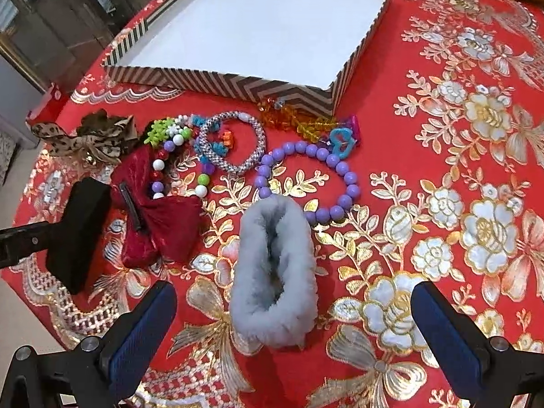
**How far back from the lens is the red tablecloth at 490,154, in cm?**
About 17.6 cm

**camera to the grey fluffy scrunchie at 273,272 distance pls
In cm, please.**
About 15.1 cm

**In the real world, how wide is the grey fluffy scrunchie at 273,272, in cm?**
About 4.1 cm

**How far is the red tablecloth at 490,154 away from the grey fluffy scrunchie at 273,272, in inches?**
About 7.3 in

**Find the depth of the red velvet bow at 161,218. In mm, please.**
About 188 mm

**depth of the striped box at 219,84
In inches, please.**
About 8.8 in

